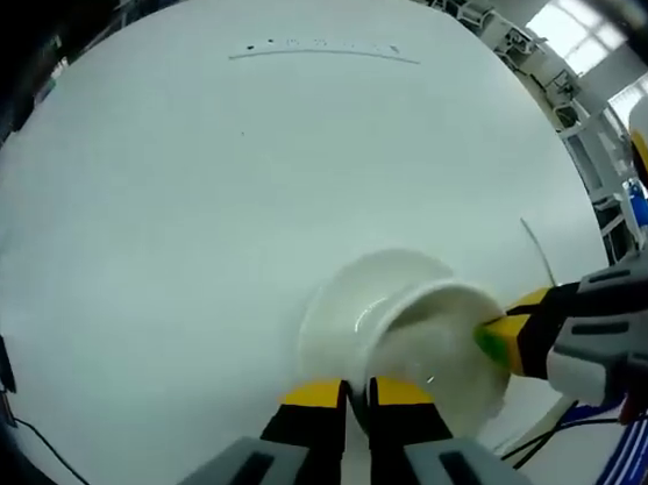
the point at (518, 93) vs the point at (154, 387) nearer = point at (154, 387)
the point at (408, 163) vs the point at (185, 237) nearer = point at (185, 237)
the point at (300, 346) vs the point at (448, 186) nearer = point at (300, 346)
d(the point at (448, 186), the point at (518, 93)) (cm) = 49.5
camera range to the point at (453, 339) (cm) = 14.7
